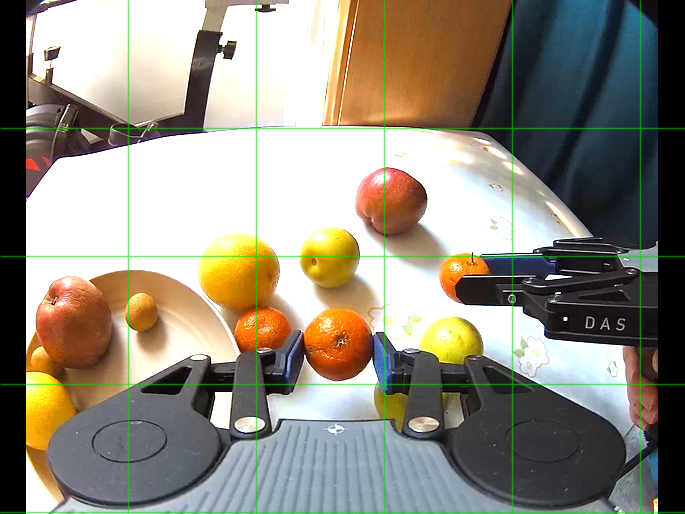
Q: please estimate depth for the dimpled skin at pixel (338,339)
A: About 5.5 inches
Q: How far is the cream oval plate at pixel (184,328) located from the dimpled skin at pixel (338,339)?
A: About 4.9 inches
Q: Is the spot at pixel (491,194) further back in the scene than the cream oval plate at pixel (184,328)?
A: Yes
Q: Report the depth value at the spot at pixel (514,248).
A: About 12.1 inches
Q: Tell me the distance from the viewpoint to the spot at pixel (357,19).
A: About 13.3 inches
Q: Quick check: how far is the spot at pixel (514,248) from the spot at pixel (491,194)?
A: About 4.2 inches
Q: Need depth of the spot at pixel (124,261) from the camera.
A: About 9.0 inches
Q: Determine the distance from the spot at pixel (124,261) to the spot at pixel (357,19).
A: About 18.0 inches
